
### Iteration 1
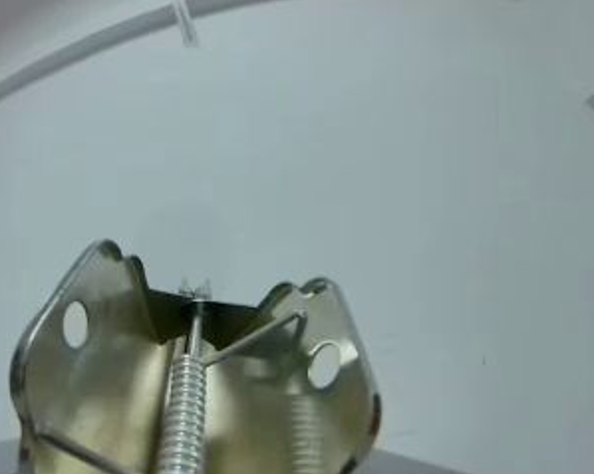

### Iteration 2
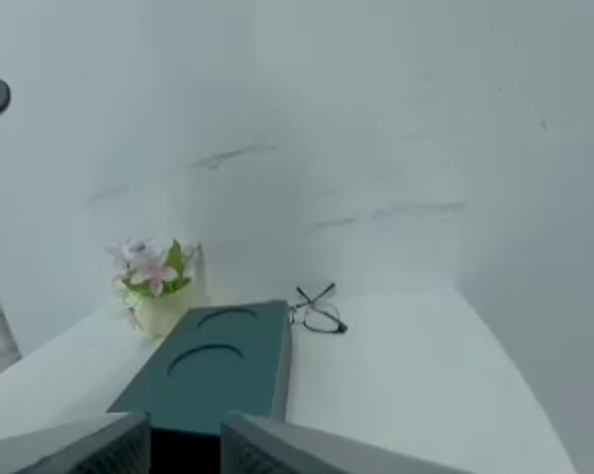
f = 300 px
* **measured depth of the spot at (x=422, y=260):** 56.0 centimetres
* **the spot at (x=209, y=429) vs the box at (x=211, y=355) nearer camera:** the spot at (x=209, y=429)
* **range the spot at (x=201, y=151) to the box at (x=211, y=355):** 41.5 centimetres
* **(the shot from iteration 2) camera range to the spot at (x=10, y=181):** 62.2 centimetres
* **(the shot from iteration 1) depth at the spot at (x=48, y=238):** 63.4 centimetres
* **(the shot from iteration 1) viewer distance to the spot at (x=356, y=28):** 84.4 centimetres
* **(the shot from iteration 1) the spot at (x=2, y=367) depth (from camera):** 52.6 centimetres
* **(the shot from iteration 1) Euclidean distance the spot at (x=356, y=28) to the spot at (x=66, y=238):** 102.7 centimetres
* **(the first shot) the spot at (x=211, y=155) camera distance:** 71.8 centimetres
